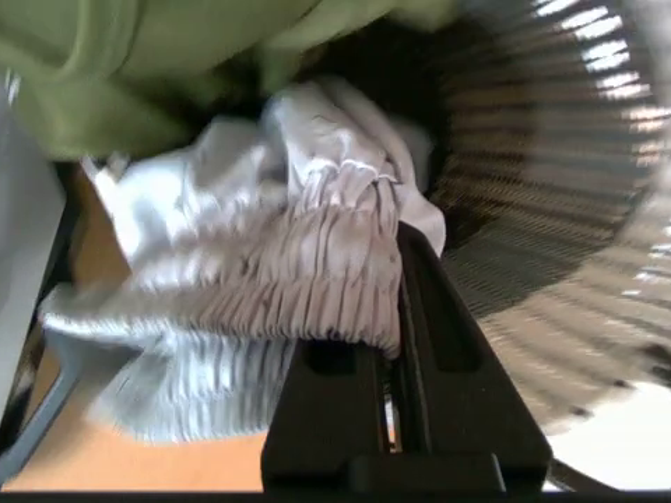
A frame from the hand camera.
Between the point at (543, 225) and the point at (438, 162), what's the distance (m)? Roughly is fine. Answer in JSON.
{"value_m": 0.18}
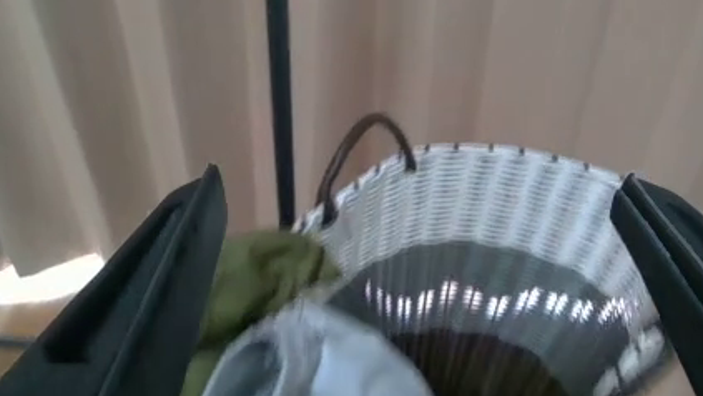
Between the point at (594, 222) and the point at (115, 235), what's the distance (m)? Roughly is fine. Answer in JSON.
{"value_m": 0.79}
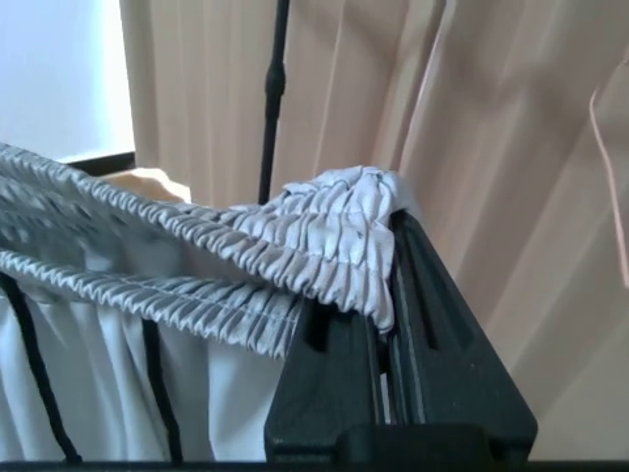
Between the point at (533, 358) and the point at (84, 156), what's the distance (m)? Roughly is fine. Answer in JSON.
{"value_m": 1.78}
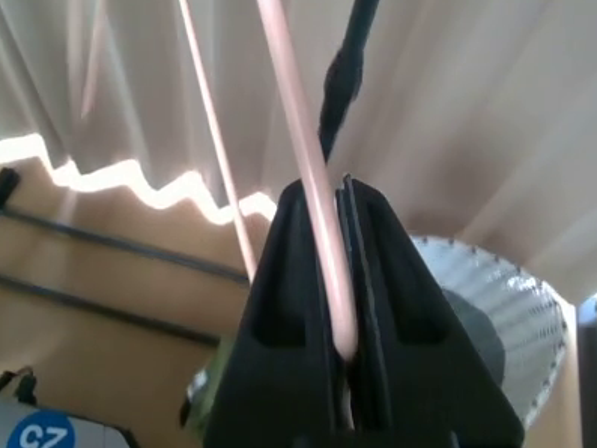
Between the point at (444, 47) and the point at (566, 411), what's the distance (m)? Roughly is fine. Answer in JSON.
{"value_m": 0.89}
